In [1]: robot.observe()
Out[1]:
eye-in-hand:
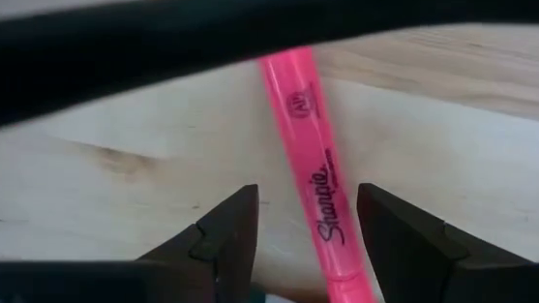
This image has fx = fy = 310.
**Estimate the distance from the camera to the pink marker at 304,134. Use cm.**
10.2

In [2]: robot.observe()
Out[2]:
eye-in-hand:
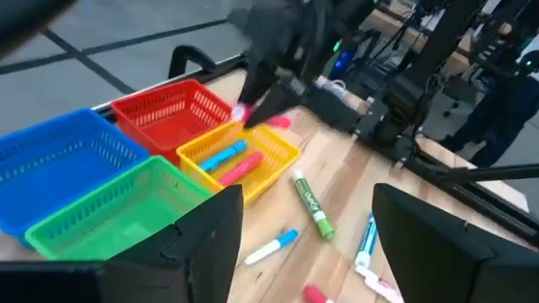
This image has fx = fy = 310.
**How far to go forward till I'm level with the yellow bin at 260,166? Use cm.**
37.0

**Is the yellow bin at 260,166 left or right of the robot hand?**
left

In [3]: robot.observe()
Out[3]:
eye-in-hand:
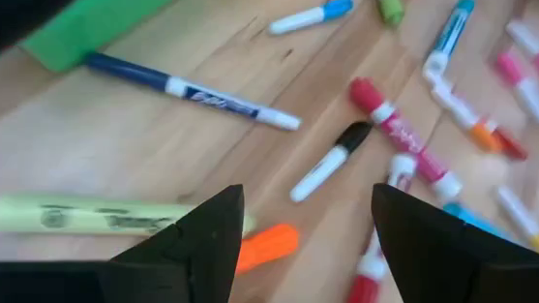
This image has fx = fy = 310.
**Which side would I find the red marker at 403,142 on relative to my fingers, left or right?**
right

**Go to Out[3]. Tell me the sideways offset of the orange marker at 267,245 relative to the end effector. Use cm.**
1.9 to the left

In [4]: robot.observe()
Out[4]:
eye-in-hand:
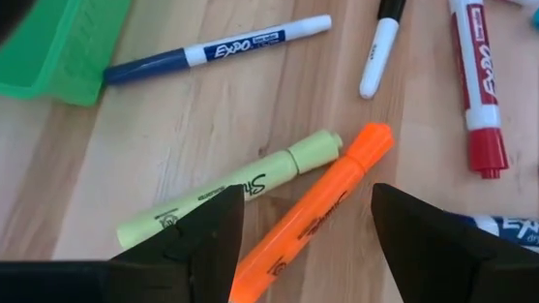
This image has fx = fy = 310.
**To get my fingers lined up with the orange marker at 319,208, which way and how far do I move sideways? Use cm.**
0.9 to the right

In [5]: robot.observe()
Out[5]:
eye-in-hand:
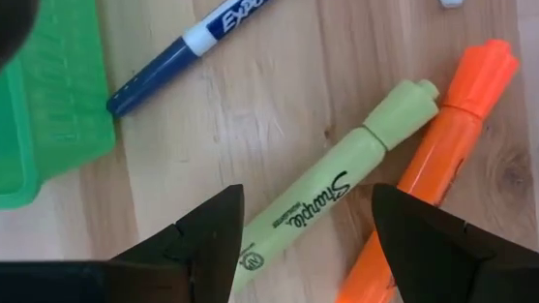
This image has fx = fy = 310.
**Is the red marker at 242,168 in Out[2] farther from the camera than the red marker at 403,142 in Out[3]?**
Yes.

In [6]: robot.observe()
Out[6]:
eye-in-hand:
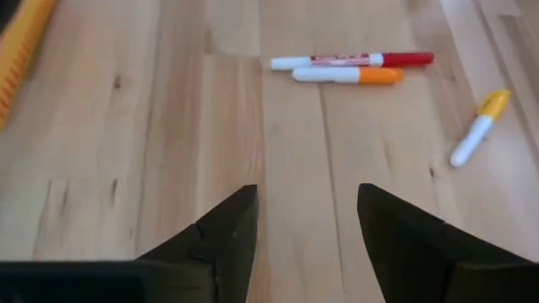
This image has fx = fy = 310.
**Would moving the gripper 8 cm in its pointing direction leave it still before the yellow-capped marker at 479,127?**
Yes.

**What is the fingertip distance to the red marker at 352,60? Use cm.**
16.4

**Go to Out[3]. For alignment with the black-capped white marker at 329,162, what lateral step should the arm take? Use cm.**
2.2 to the right

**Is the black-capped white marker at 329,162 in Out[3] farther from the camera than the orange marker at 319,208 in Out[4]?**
Yes.

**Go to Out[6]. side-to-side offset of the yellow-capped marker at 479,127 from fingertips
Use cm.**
13.9 to the right

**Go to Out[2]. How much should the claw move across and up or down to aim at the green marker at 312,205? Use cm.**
3.2 to the right and 18.8 down

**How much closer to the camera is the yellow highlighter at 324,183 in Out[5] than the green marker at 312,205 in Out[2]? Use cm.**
34.6

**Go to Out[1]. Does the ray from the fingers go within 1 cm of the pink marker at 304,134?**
No.

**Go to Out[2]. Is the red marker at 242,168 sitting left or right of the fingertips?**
left

